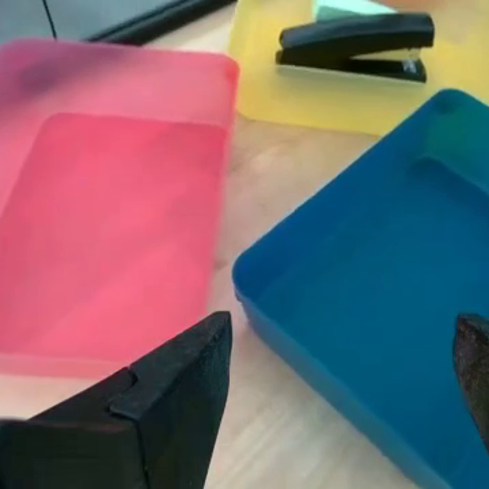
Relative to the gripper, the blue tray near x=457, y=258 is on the right.
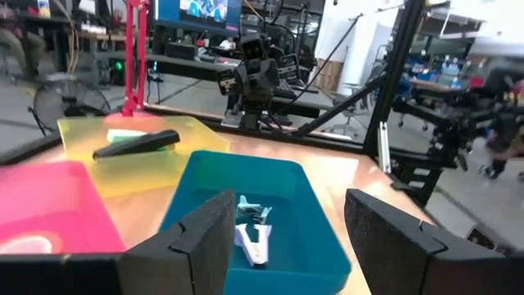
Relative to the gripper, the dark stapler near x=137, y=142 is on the left.
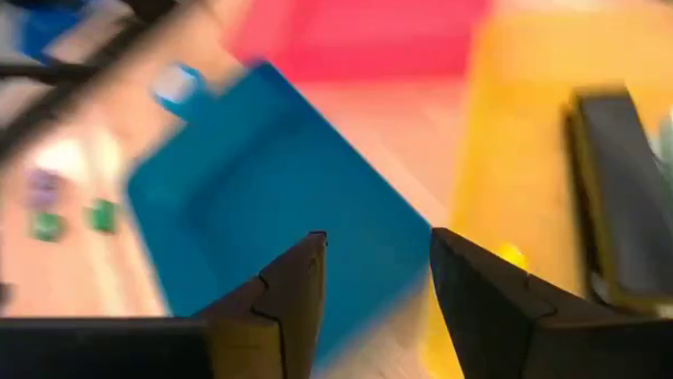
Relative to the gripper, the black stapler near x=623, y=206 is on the right.
